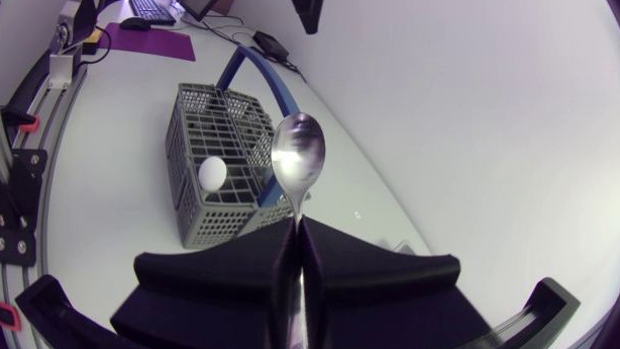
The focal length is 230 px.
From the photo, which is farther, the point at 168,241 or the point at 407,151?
the point at 407,151

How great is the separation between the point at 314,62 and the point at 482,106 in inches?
30.05

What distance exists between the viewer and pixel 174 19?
658mm

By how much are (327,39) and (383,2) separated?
1.064 ft

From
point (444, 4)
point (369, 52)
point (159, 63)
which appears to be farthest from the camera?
point (369, 52)

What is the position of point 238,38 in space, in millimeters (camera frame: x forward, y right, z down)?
(975, -356, -681)

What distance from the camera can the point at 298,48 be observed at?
1072mm

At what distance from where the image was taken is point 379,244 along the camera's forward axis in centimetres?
52.5

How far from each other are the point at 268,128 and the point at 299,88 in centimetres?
65.1

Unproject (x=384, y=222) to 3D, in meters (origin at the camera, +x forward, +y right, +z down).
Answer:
(0.607, 0.206, 0.133)

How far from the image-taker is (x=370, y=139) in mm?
830

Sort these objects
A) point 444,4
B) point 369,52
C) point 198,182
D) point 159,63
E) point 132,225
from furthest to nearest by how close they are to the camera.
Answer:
point 369,52 > point 444,4 > point 159,63 > point 132,225 > point 198,182

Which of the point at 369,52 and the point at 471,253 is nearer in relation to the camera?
the point at 471,253

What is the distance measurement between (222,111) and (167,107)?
0.205m

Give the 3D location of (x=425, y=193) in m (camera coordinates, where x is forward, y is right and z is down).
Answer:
(0.690, 0.381, 0.067)

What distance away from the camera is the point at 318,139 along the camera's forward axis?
0.351 feet

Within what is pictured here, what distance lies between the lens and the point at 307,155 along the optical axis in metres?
0.106

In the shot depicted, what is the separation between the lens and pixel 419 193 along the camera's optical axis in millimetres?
706

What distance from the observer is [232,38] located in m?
0.920

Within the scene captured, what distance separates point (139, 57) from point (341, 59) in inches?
30.62

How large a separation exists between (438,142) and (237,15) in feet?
6.078

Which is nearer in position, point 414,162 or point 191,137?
point 191,137

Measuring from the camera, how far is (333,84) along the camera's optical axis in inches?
36.71
